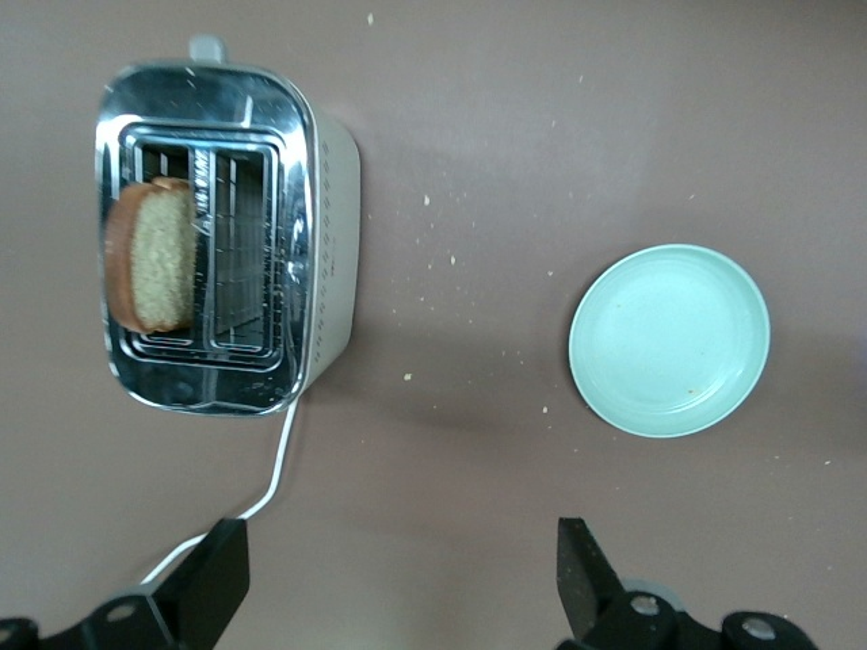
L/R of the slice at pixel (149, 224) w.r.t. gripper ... left
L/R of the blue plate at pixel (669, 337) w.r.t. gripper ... right
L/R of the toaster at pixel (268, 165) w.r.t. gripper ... left
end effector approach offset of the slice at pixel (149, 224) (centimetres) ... 18.2
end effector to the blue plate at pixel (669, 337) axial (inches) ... 14.8
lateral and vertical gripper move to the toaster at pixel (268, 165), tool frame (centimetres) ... 10.3 left; 15.6 up
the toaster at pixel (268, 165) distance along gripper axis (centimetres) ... 19.9
